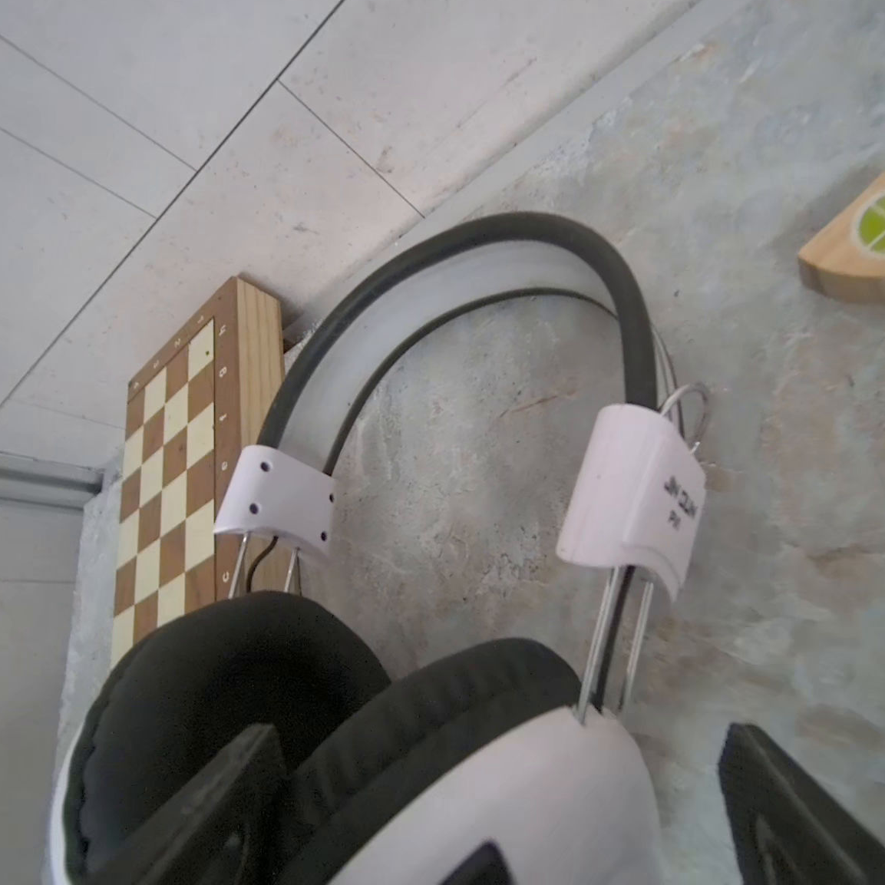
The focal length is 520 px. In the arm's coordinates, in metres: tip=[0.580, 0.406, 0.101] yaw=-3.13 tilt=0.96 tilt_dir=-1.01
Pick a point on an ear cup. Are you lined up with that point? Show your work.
Ear cup: at (414, 717)
Where the gripper would land if lowered straight down: (491, 755)
Offset right in the image ~ -0.009 m
Offset up in the image ~ 0.006 m
Image right, in the arm's axes = (cos(yaw), sin(yaw)) = (cos(-3.13), sin(-3.13)) = (-1.000, -0.012)
Image up, in the arm's axes = (-sin(yaw), cos(yaw)) = (0.012, -1.000)
Move = offset right * image right + offset up * image up = -0.009 * (-1.000, -0.012) + 0.006 * (0.012, -1.000) = (0.009, -0.006) m
New position = tip + move = (0.580, 0.406) + (0.009, -0.006) = (0.589, 0.400) m
Distance to move = sqrt(0.009**2 + (-0.006)**2) = 0.011 m
Lined up (within 0.02 m)? 0.011 < 0.02, so yes
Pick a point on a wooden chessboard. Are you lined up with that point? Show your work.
Wooden chessboard: at (204, 388)
Where the gripper would land if lowered straight down: (491, 755)
Offset right in the image ~ -0.211 m
Offset up in the image ~ 0.137 m
Image right, in the arm's axes = (cos(yaw), sin(yaw)) = (cos(-3.13), sin(-3.13)) = (-1.000, -0.012)
Image up, in the arm's axes = (-sin(yaw), cos(yaw)) = (0.012, -1.000)
Move = offset right * image right + offset up * image up = -0.211 * (-1.000, -0.012) + 0.137 * (0.012, -1.000) = (0.213, -0.134) m
New position = tip + move = (0.580, 0.406) + (0.213, -0.134) = (0.793, 0.272) m
Distance to move = sqrt(0.213**2 + (-0.134)**2) = 0.252 m
Lined up (within 0.02 m)? 0.252 >= 0.02, so no
